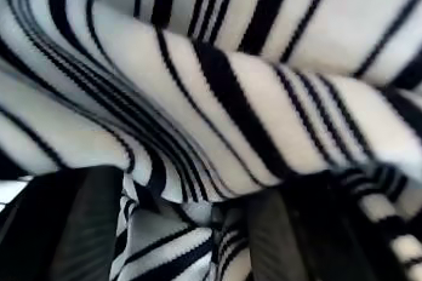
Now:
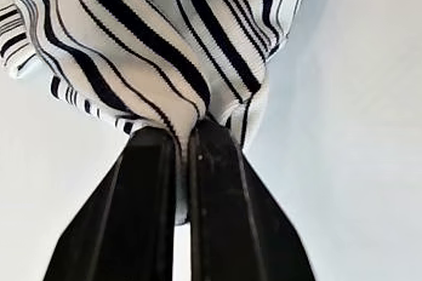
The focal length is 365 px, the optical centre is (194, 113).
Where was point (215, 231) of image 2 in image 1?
on the gripper
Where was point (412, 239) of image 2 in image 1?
out of view
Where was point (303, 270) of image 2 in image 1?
on the gripper
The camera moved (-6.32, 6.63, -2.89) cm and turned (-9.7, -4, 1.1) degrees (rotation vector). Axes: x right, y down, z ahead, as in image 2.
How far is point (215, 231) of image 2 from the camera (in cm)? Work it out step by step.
Same point in image 1: it moves with the camera, so can't triangulate
Depth by eye ≈ 6.0 cm
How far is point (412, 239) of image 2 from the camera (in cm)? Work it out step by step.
Same point in image 1: out of view, so can't triangulate
Depth by eye ≈ 10.8 cm
